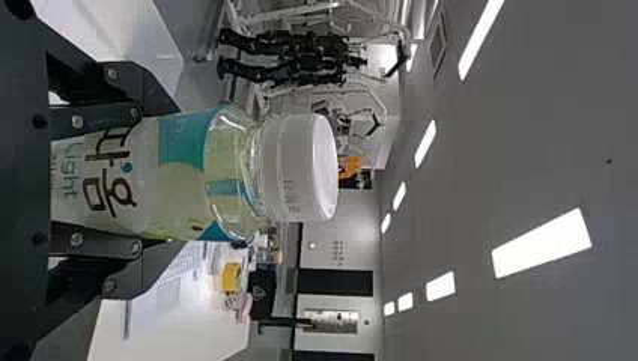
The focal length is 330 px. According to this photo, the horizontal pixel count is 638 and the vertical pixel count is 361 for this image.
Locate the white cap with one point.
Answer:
[319,167]

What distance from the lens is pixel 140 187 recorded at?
0.423 ft

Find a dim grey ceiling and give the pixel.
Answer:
(527, 136)

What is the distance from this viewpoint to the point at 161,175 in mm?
128
